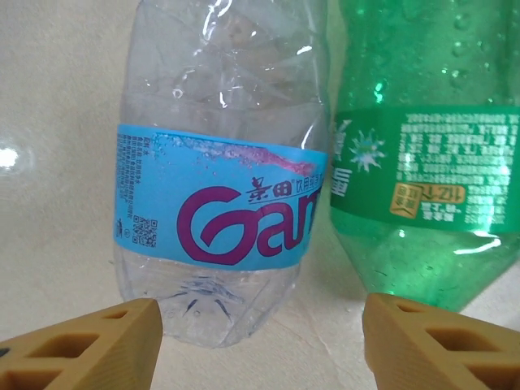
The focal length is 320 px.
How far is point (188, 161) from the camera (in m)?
0.088
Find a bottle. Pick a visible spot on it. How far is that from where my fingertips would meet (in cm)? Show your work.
Where the fingertips would meet: at (259, 308), depth ~ 9.4 cm
Bottle: at (179, 239), depth ~ 9.1 cm
Forward = object depth - fingertip depth = 9.1 - 9.4 = -0.3 cm
Right of the fingertips ~ -2.3 cm
Down from the fingertips ~ -2.1 cm
Total distance = sqrt(forward**2 + right**2 + down**2) = sqrt((-0.3)**2 + (-2.3)**2 + (-2.1)**2) = 3.1 cm
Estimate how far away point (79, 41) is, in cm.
13.2
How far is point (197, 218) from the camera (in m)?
0.090
